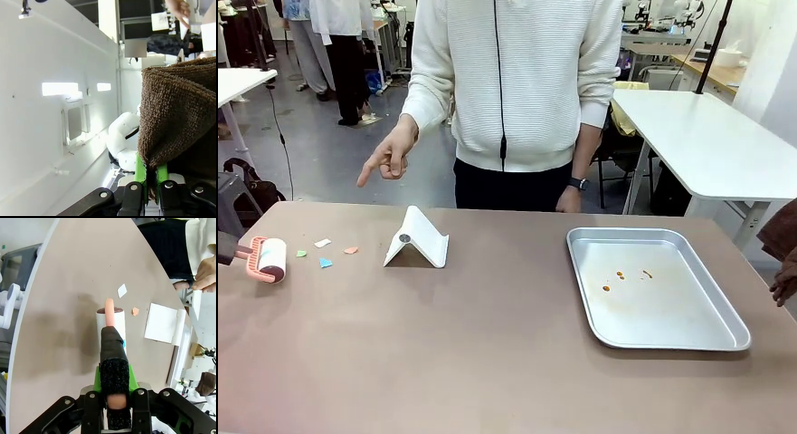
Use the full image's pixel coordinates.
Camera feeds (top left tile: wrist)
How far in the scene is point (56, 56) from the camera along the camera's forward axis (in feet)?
9.50

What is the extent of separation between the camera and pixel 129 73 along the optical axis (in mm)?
6149

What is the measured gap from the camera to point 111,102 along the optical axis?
5378 millimetres

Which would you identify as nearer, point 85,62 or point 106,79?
point 85,62

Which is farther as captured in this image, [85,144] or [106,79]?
[106,79]

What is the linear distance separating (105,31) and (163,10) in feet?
6.32

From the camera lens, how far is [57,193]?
2660 mm

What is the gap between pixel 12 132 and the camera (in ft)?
6.50

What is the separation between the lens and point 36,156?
2347mm

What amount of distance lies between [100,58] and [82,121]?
1.78 metres

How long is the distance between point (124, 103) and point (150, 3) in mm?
3275

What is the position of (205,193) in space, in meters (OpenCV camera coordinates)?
(0.049, 0.044, 0.088)

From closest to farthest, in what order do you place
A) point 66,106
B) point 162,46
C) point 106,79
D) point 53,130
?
point 162,46
point 53,130
point 66,106
point 106,79

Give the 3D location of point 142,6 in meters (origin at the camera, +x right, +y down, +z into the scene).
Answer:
(1.054, -3.144, 5.702)

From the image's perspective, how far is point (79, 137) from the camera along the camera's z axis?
349.3 centimetres

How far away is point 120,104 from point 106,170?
223.8 centimetres

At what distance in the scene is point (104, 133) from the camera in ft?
15.69
